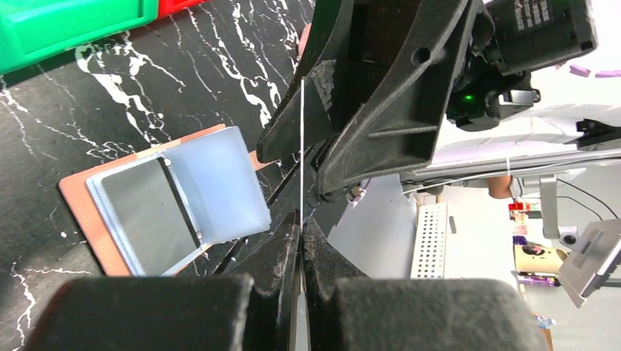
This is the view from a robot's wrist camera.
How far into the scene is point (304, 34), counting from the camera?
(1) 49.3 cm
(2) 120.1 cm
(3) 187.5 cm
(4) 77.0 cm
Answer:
(1)
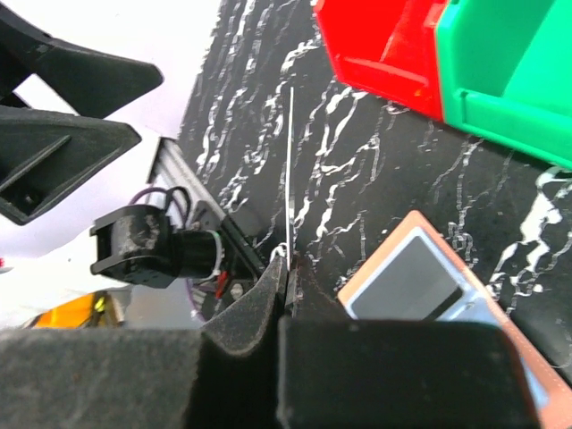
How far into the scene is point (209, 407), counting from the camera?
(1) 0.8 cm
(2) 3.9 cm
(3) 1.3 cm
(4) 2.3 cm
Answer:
(2)
